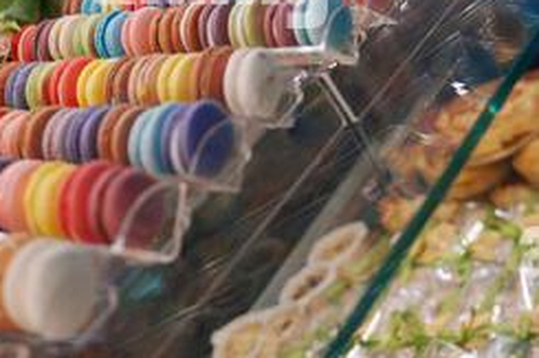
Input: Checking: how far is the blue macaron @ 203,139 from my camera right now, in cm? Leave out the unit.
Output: 84.1
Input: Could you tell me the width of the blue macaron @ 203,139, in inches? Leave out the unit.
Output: 1.5
